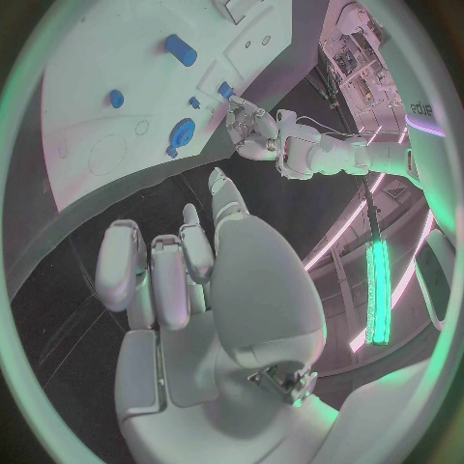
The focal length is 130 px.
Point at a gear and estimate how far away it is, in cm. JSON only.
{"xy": [182, 130], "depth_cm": 22.4}
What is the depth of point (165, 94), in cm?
13.4
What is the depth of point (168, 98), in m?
0.15
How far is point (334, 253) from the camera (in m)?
2.16
